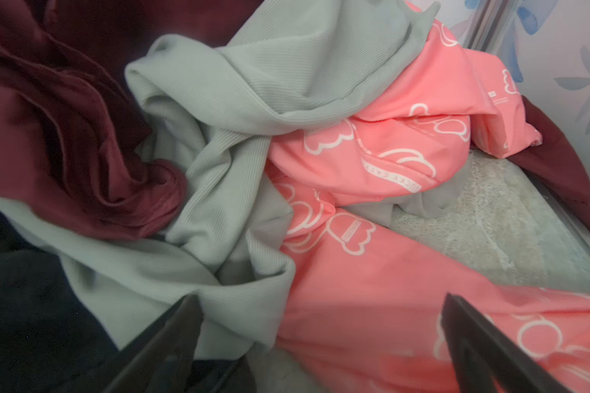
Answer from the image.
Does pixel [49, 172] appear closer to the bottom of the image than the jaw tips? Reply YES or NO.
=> NO
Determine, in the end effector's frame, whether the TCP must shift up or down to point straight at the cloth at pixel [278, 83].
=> up
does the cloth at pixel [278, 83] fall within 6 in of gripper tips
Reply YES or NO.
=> YES
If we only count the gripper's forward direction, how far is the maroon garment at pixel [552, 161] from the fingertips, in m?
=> 0.166 m
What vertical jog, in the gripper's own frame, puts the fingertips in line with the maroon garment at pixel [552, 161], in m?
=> down by 0.027 m
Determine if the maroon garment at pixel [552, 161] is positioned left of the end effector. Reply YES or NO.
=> NO
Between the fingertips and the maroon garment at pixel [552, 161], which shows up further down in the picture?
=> the fingertips
